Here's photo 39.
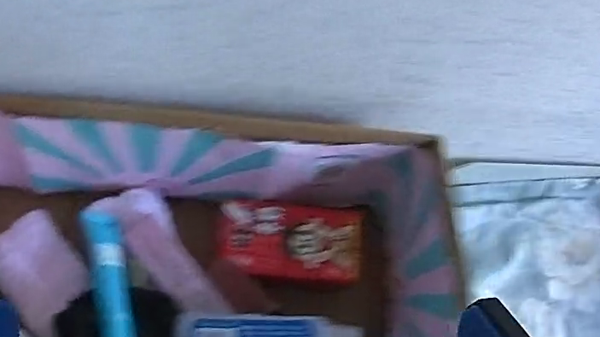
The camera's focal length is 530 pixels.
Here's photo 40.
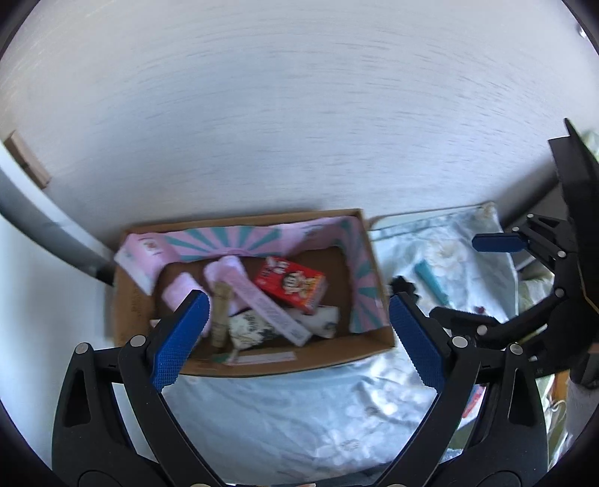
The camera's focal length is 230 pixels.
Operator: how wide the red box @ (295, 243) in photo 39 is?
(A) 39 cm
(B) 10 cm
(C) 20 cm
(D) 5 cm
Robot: D
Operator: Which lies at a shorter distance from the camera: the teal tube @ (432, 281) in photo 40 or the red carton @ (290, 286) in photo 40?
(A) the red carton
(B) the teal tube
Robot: A
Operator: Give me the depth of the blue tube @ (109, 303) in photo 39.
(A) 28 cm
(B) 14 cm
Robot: A
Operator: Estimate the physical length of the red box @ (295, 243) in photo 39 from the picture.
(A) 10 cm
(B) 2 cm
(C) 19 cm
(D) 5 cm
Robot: A
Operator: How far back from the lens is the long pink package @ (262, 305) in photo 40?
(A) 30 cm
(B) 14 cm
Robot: A
